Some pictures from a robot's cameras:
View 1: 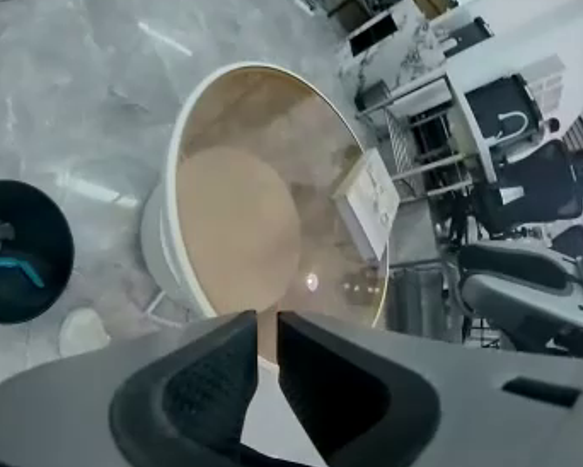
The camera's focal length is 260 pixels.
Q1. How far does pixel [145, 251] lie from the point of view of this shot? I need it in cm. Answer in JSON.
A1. {"estimate_cm": 55.8}

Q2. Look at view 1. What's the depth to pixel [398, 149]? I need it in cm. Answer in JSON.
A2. {"estimate_cm": 172.4}

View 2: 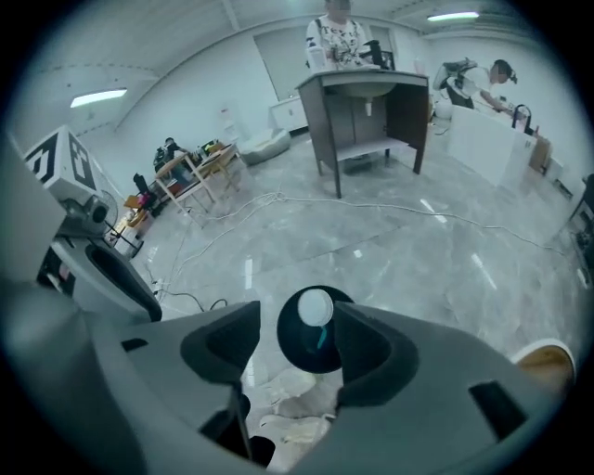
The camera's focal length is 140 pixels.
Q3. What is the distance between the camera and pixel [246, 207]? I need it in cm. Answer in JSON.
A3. {"estimate_cm": 124.2}

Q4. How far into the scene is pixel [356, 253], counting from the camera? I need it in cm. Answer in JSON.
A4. {"estimate_cm": 65.2}

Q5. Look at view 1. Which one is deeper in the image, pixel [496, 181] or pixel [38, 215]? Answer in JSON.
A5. {"estimate": "pixel [496, 181]"}

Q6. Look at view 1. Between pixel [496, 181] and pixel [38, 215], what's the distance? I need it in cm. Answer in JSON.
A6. {"estimate_cm": 223.8}

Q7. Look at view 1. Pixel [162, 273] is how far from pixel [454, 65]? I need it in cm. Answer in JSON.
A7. {"estimate_cm": 236.9}

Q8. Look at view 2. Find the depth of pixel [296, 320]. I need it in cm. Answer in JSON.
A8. {"estimate_cm": 43.9}

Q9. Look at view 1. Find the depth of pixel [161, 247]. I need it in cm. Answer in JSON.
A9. {"estimate_cm": 49.5}

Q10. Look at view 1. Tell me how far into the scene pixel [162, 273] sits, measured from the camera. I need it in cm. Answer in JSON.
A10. {"estimate_cm": 53.9}

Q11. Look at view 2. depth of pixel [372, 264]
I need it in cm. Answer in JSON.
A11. {"estimate_cm": 59.2}

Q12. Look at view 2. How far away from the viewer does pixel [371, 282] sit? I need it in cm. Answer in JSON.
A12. {"estimate_cm": 54.4}

